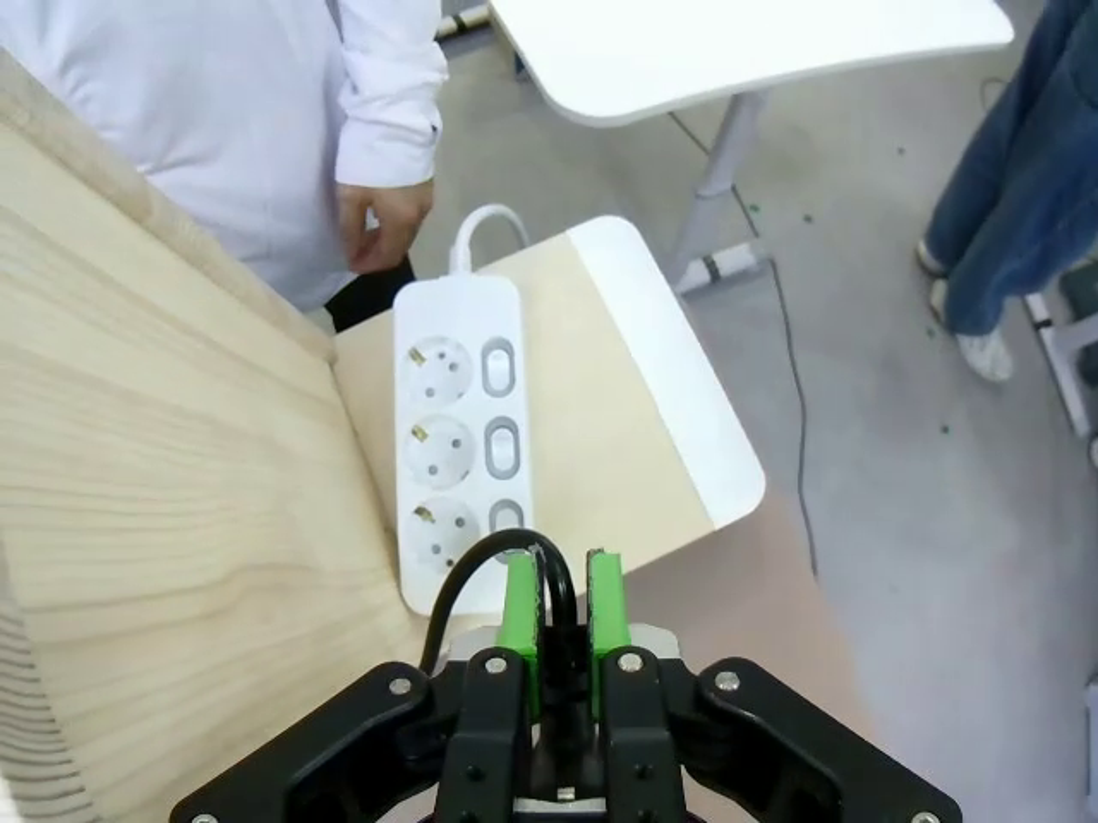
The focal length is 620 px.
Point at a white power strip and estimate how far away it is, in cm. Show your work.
Pixel: (464, 420)
Opposite edges: (395, 433), (527, 431)
Span in the image = sqrt((527 - 395)^2 + (433 - 431)^2) = 132 px
Actual span ≈ 7.0 cm
Distance = focal length * actual span / span in the image = 620 * 7.0 / 132 = 32.9 cm
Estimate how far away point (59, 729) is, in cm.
7.0
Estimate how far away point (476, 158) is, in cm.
142.8
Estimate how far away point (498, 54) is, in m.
1.483
